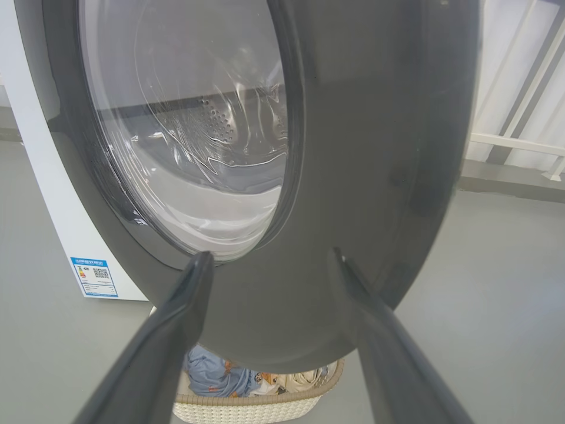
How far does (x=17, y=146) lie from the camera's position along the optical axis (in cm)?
109.8

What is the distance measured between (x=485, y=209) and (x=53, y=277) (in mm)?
1456

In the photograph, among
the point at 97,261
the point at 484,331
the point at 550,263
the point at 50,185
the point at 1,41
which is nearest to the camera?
the point at 1,41

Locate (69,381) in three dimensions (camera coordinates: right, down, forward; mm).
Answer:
(-353, 281, 468)

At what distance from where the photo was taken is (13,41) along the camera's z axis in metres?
0.327

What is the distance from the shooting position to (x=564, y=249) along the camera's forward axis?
997mm

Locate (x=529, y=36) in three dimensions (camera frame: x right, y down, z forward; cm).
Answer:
(93.1, -66.1, 103.8)

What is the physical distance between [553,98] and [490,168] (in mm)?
364

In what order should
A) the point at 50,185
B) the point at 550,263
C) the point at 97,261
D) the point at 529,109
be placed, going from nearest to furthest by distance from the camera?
the point at 50,185 < the point at 97,261 < the point at 550,263 < the point at 529,109

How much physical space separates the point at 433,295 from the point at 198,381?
60.1 cm

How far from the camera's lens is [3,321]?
52.8 centimetres

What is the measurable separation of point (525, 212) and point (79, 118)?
152.9 cm

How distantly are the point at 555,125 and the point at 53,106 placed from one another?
1736 millimetres

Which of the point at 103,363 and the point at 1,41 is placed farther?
the point at 103,363

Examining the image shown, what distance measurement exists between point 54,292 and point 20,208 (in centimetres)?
38.6

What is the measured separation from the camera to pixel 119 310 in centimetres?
58.9

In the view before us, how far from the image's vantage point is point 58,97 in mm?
325

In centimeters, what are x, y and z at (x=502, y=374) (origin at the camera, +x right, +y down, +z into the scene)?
(45.0, 33.3, 58.5)

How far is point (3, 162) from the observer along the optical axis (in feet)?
3.281

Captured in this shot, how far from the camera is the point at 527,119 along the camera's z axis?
1225mm

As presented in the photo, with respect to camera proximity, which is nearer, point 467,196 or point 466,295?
point 466,295

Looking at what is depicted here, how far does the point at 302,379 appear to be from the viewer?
44.9 centimetres
